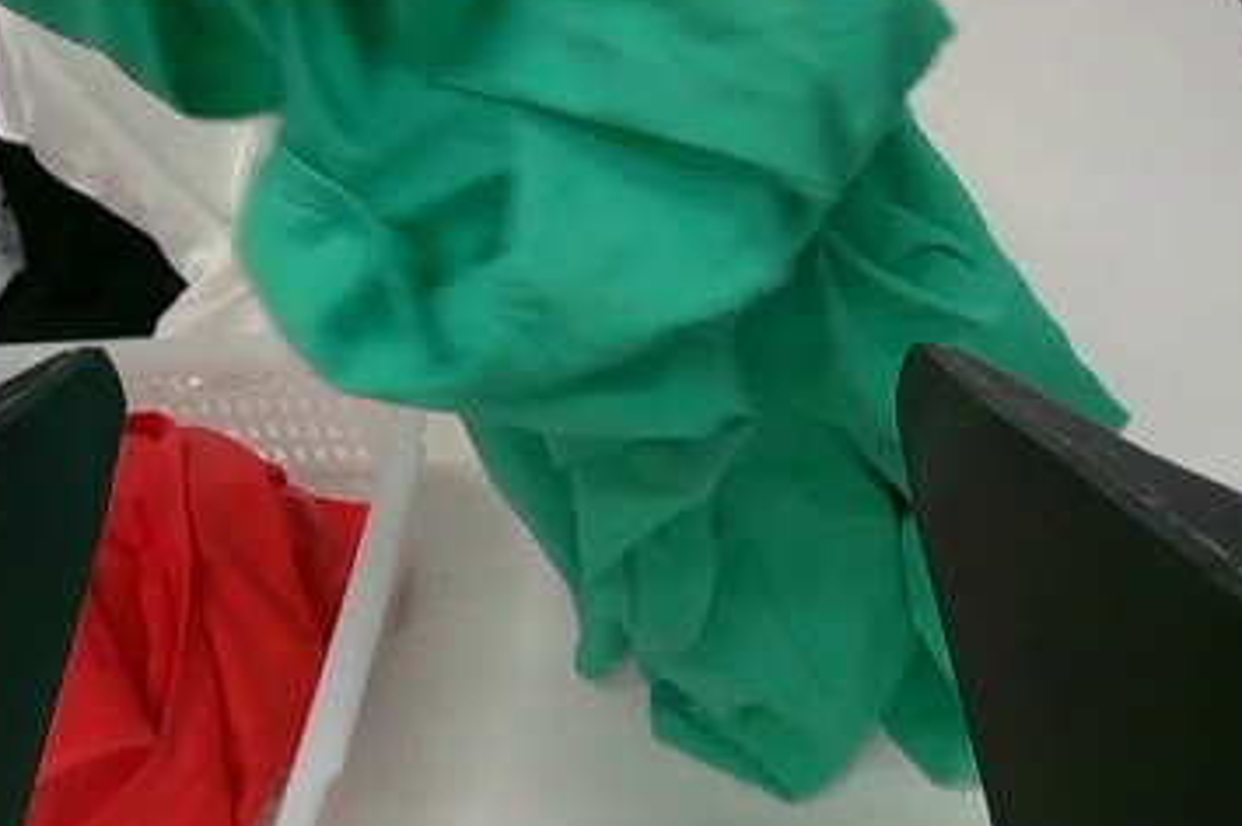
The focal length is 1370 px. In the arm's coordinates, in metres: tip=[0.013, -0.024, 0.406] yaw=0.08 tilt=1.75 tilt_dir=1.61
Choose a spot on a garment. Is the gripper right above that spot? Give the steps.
Garment: at (218, 572)
Going straight down, the gripper lands: below the picture
Error right in the picture ≈ -0.197 m
Error up in the picture ≈ 0.216 m
Picture right, in the arm's axes = (cos(yaw), sin(yaw)) = (cos(0.08), sin(0.08)) = (0.997, 0.080)
Picture up, in the arm's axes = (-sin(yaw), cos(yaw)) = (-0.080, 0.997)
Move = error right × picture right + error up × picture up = -0.197 × (0.997, 0.080) + 0.216 × (-0.080, 0.997) = (-0.214, 0.200) m
New position = tip + move = (0.013, -0.024) + (-0.214, 0.200) = (-0.201, 0.176) m
Distance to move = √((-0.214)² + 0.200²) = 0.293 m
Lined up (within 0.02 m)? 0.293 ≥ 0.02, so no
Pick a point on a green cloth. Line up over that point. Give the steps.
Green cloth: at (607, 201)
Going straight down, the gripper lands: below the picture
Error right in the picture ≈ -0.001 m
Error up in the picture ≈ 0.136 m
Picture right, in the arm's axes = (cos(yaw), sin(yaw)) = (cos(0.08), sin(0.08)) = (0.997, 0.080)
Picture up, in the arm's axes = (-sin(yaw), cos(yaw)) = (-0.080, 0.997)
Move = error right × picture right + error up × picture up = -0.001 × (0.997, 0.080) + 0.136 × (-0.080, 0.997) = (-0.012, 0.136) m
New position = tip + move = (0.013, -0.024) + (-0.012, 0.136) = (0.001, 0.112) m
Distance to move = √((-0.012)² + 0.136²) = 0.137 m
Lined up to begin with (within 0.02 m)? 0.137 ≥ 0.02, so no
